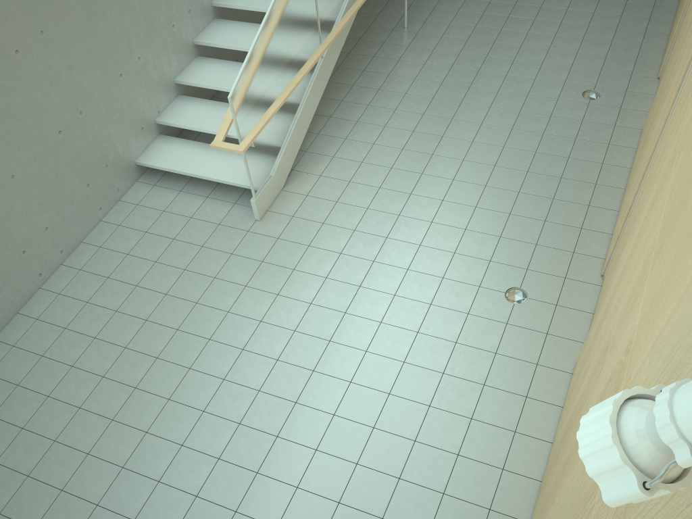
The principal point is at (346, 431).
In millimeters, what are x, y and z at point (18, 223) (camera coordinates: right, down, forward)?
(-2804, -1781, 4917)

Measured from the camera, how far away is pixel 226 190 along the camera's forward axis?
583cm

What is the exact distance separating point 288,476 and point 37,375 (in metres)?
2.39

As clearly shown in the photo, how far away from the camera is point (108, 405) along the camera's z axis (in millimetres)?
4559

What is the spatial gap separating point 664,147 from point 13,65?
15.5ft

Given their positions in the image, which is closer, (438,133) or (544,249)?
(544,249)

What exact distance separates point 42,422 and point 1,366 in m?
0.78

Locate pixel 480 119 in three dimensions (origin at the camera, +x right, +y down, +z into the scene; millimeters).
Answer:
(1431, -3313, 6094)

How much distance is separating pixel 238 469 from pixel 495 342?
2236 millimetres

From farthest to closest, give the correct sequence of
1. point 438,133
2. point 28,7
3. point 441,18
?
1. point 441,18
2. point 438,133
3. point 28,7

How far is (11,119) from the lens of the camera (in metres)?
4.58

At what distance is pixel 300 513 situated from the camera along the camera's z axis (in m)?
3.95

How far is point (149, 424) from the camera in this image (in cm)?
443

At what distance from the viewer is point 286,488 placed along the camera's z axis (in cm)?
406

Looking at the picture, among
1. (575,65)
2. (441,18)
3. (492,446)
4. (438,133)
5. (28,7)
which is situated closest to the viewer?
(492,446)

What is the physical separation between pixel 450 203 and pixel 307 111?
5.75 feet

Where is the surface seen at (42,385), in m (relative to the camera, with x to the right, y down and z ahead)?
(-2.50, -0.38, 4.72)

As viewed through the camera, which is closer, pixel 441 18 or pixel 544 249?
pixel 544 249

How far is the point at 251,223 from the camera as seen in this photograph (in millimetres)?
5538

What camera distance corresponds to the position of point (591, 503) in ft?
5.71

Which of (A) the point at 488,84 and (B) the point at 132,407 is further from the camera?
(A) the point at 488,84

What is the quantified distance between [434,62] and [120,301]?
4.68m

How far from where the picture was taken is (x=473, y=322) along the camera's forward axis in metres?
4.69
